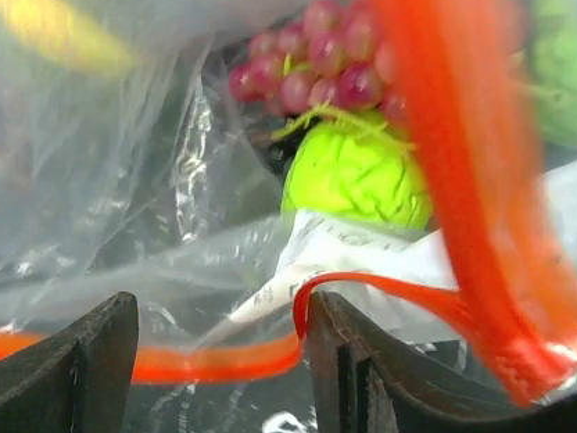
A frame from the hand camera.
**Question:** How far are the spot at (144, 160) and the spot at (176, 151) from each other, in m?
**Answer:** about 0.02 m

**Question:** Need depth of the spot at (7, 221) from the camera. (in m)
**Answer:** about 0.37 m

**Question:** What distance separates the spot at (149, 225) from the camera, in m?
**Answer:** about 0.35 m

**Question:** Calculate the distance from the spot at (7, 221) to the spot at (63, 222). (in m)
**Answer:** about 0.04 m

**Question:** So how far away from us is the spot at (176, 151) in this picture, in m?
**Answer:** about 0.35 m

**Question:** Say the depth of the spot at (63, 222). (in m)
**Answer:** about 0.36 m

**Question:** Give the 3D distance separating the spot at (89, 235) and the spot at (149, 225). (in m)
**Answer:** about 0.04 m

